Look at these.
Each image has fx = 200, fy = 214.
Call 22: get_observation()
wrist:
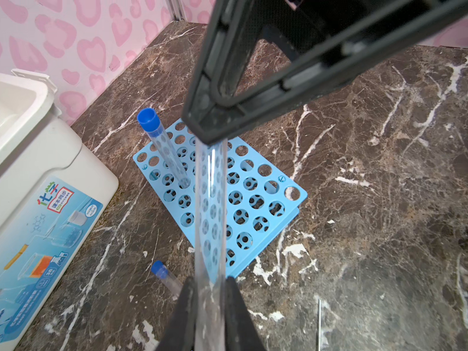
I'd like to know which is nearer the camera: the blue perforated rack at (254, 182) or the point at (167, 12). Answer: The blue perforated rack at (254, 182).
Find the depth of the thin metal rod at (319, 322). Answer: 21.8 centimeters.
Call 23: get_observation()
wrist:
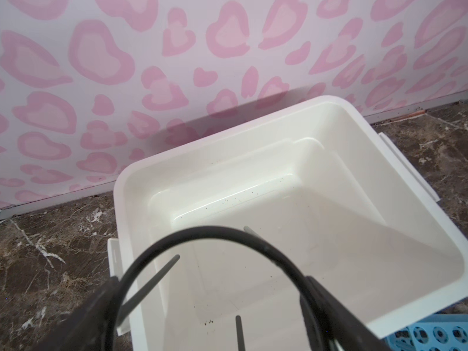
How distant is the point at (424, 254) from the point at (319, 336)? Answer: 22.1 centimeters.
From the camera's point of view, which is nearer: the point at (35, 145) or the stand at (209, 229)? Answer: The stand at (209, 229).
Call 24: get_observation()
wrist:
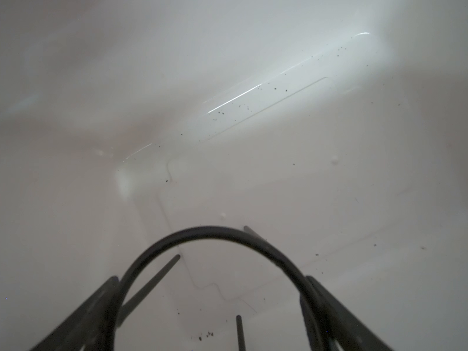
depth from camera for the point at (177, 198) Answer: 18.0 centimeters.
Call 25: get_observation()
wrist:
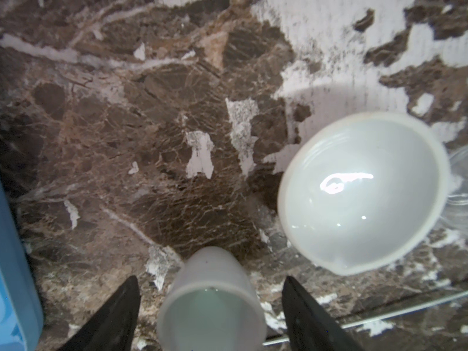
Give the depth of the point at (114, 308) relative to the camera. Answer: 6.8 centimeters.
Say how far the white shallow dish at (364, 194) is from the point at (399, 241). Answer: 2.4 centimeters.
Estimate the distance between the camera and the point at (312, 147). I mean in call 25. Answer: 7.9 centimeters.
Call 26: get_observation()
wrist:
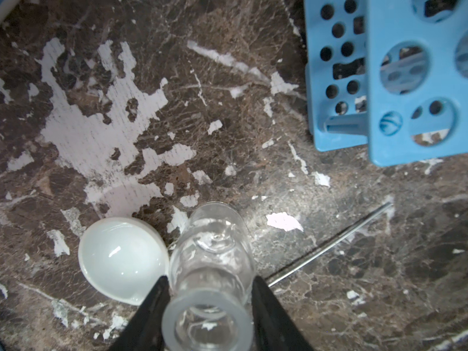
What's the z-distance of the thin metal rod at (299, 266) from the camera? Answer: 15.5 centimeters.
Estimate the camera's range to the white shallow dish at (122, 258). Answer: 13.4 centimeters.
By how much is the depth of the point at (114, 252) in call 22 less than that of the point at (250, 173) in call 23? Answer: 8.7 centimeters.
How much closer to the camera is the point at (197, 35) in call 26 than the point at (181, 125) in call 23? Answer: 22.9 centimeters.
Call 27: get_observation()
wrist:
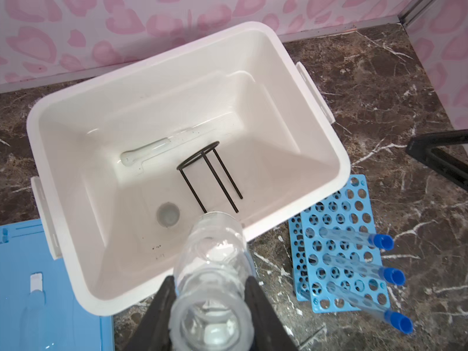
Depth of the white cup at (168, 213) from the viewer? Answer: 32.0 centimeters.
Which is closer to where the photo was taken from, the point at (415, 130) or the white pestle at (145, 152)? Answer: The white pestle at (145, 152).
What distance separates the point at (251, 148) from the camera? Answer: 41.9 centimeters.
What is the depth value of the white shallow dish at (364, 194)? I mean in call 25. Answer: 9.4 centimeters.
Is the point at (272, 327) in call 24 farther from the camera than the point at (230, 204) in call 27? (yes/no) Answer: No.
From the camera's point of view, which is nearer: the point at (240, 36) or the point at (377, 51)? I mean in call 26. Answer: The point at (377, 51).
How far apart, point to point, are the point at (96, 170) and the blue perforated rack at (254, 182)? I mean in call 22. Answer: 22.3 centimeters.
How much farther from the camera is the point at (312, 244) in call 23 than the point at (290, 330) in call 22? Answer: 15.5 centimeters.
